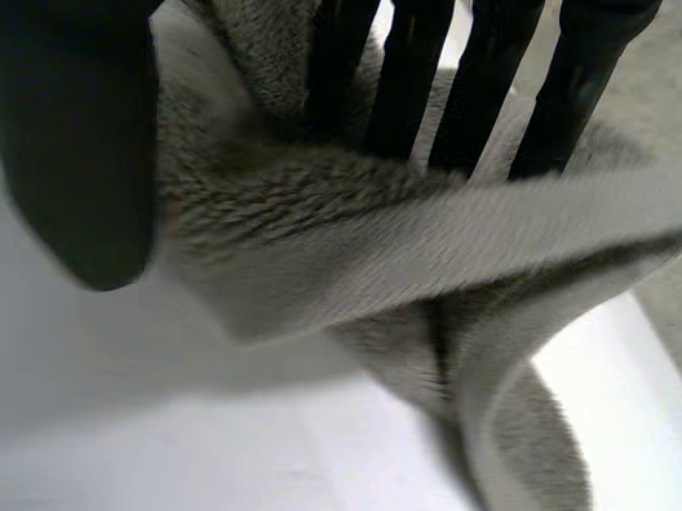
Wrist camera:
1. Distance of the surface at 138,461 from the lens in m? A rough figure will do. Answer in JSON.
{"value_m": 0.11}
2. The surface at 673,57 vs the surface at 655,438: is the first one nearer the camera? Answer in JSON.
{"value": false}
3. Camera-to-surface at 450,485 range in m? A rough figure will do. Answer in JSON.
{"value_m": 0.17}
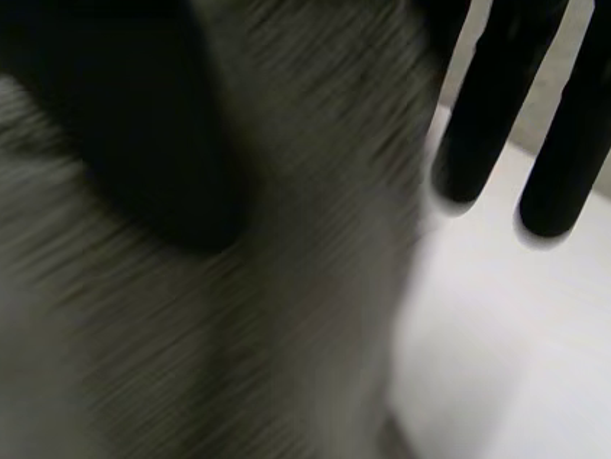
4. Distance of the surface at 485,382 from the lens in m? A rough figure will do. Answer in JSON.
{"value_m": 0.25}
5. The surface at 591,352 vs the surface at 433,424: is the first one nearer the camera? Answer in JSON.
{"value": false}
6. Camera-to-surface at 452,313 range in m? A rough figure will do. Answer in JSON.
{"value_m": 0.29}
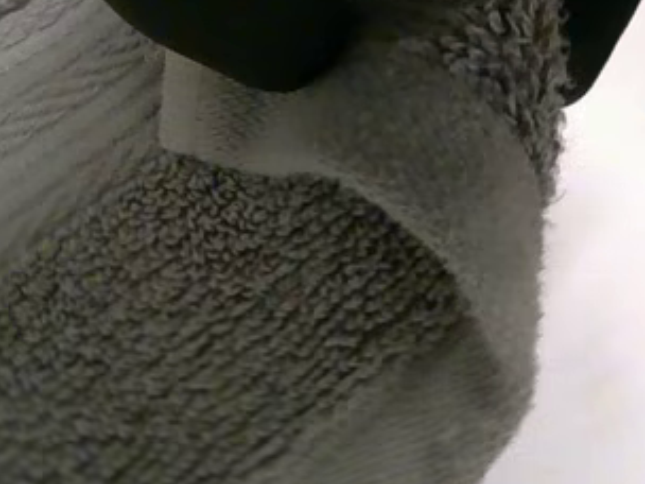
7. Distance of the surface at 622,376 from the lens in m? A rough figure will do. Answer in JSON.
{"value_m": 0.27}
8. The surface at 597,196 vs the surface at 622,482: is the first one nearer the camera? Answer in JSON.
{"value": false}
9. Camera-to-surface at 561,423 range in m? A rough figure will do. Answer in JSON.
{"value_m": 0.25}
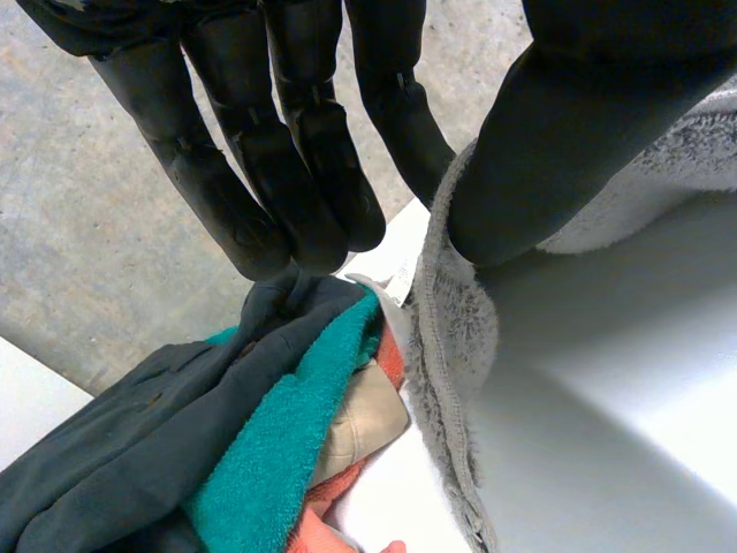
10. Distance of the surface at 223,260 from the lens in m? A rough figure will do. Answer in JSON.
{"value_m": 0.60}
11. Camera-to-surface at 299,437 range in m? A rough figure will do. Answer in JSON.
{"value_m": 0.26}
